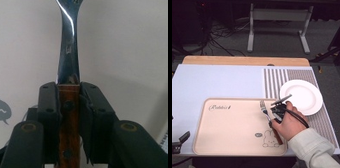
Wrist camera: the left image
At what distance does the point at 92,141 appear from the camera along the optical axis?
0.251 feet

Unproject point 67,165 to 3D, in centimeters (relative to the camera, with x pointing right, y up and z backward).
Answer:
(-0.8, -4.0, -9.1)

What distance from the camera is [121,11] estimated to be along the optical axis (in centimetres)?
13.7

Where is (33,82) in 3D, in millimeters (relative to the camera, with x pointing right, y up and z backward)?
(-39, 1, -139)

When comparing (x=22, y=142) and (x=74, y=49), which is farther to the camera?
(x=74, y=49)

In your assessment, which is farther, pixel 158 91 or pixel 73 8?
pixel 158 91

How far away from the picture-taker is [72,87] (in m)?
0.092

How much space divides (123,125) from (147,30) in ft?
0.281

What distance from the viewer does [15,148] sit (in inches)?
2.15

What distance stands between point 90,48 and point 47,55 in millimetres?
32

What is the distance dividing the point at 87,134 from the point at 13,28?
4.18 inches

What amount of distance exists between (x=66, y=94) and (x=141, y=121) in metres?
0.068

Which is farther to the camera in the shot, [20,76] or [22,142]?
[20,76]

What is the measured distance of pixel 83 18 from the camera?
0.453 ft

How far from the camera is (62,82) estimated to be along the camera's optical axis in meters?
0.095

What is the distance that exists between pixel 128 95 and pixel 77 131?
2.31 inches

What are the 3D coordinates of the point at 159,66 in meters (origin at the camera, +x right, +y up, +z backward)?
(0.050, 0.012, -0.135)

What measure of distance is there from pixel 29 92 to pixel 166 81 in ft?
0.316

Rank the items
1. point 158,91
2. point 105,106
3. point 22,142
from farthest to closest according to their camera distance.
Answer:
1. point 158,91
2. point 105,106
3. point 22,142

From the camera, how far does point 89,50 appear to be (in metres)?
0.138

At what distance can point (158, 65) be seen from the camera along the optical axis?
0.443 feet

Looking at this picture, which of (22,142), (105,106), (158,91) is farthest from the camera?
(158,91)

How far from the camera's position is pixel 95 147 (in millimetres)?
76
